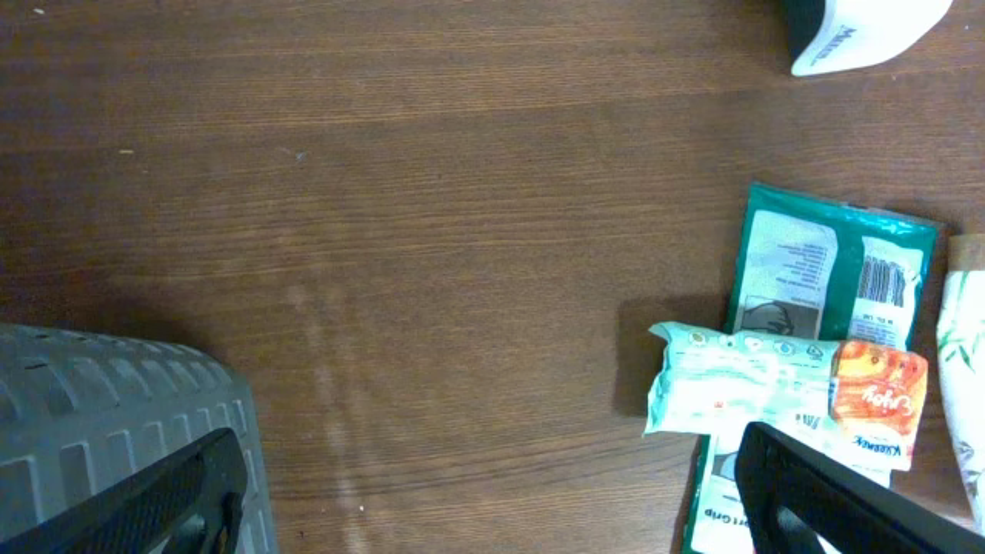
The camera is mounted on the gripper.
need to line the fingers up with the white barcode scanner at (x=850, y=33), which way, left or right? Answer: Pretty sure it's right.
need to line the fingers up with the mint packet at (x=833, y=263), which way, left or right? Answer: Pretty sure it's right.
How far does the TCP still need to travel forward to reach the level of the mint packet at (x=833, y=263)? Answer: 0.253 m from the fingertips.
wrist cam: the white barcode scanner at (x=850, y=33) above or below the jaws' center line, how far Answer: Shift 0.074 m up to line up.
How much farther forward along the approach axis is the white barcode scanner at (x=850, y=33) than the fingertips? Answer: About 0.310 m, forward only.
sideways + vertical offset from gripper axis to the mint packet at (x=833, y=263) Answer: Move the gripper 0.242 m right and 0.075 m down.
